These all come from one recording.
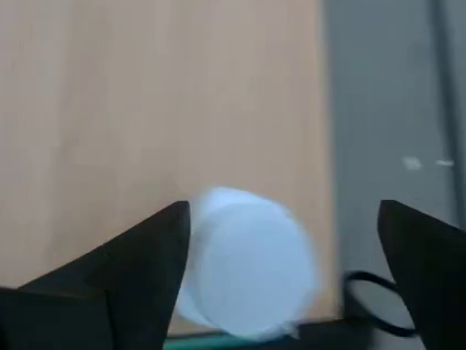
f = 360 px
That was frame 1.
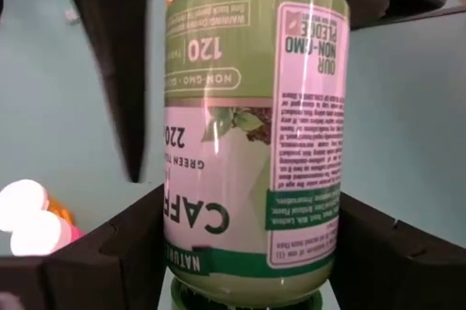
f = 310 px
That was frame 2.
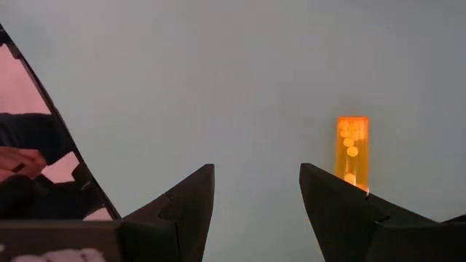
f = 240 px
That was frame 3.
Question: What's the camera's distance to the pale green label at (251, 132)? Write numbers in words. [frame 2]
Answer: three inches

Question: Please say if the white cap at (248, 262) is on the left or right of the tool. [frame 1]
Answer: left

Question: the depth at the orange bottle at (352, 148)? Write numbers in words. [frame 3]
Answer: seven inches

